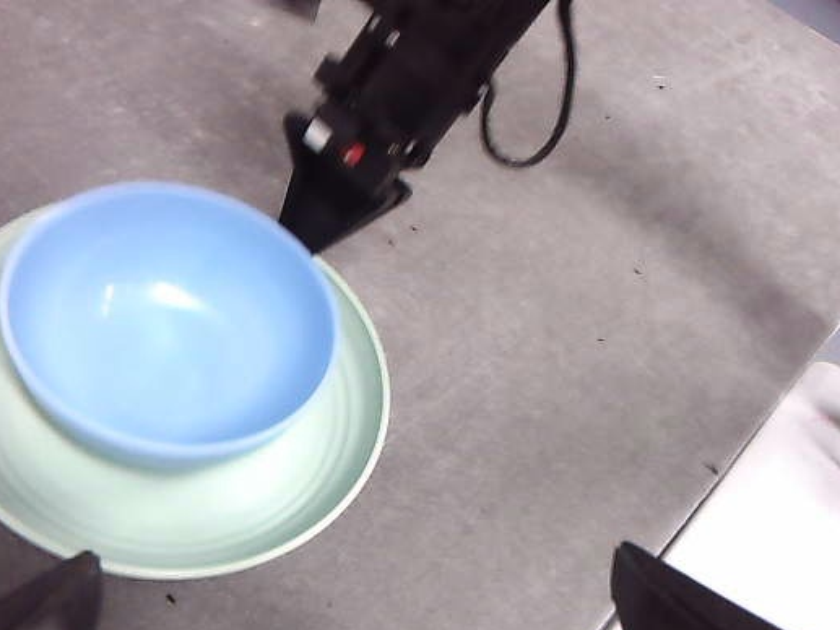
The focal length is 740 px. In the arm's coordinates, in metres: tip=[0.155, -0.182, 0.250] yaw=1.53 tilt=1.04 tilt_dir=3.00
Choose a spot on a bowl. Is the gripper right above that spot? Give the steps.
Bowl: at (161, 317)
Going straight down, the gripper lands: below the picture
Error right in the picture: about -0.068 m
Error up in the picture: about 0.173 m
Picture right, in the arm's axes = (cos(yaw), sin(yaw)) = (cos(1.53), sin(1.53)) = (0.041, 0.999)
Picture up, in the arm's axes = (-sin(yaw), cos(yaw)) = (-0.999, 0.041)
Move = error right * picture right + error up * picture up = -0.068 * (0.041, 0.999) + 0.173 * (-0.999, 0.041) = (-0.176, -0.061) m
Target = tip + move = (0.155, -0.182) + (-0.176, -0.061) = (-0.021, -0.243) m
Length of the move = sqrt((-0.176)^2 + (-0.061)^2) = 0.186 m
Lined up (within 0.02 m)? 0.186 >= 0.02, so no
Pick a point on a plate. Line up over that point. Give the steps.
Plate: at (236, 505)
Going straight down, the gripper lands: below the picture
Error right in the picture: about -0.028 m
Error up in the picture: about 0.097 m
Picture right, in the arm's axes = (cos(yaw), sin(yaw)) = (cos(1.53), sin(1.53)) = (0.041, 0.999)
Picture up, in the arm's axes = (-sin(yaw), cos(yaw)) = (-0.999, 0.041)
Move = error right * picture right + error up * picture up = -0.028 * (0.041, 0.999) + 0.097 * (-0.999, 0.041) = (-0.098, -0.024) m
Target = tip + move = (0.155, -0.182) + (-0.098, -0.024) = (0.057, -0.206) m
Length of the move = sqrt((-0.098)^2 + (-0.024)^2) = 0.101 m
Lined up to begin with (within 0.02 m)? 0.101 >= 0.02, so no
